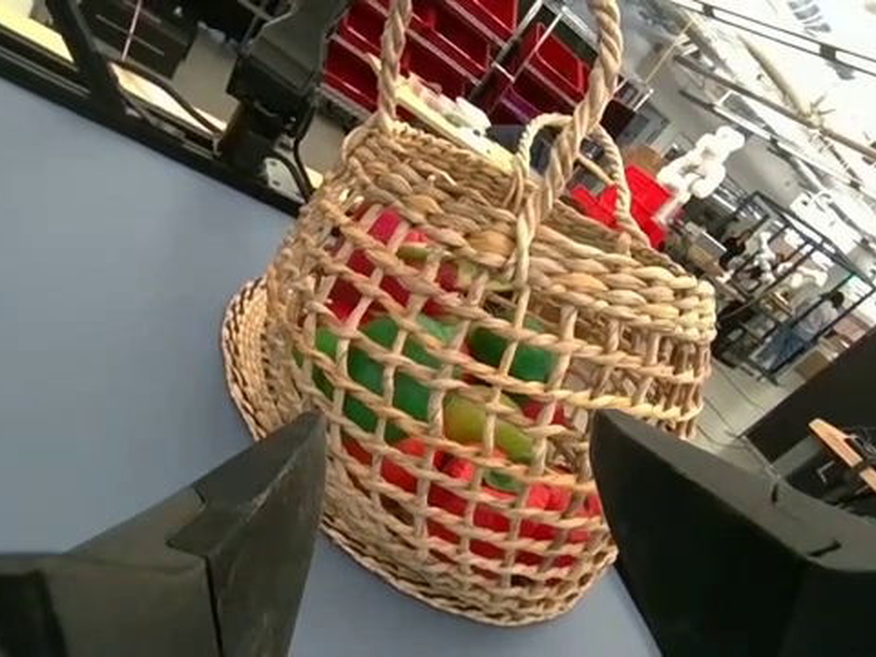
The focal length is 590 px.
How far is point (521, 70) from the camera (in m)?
4.195
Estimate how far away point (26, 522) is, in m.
0.261
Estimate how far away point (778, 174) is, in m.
5.220
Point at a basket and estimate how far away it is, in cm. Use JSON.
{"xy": [566, 334], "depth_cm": 27.5}
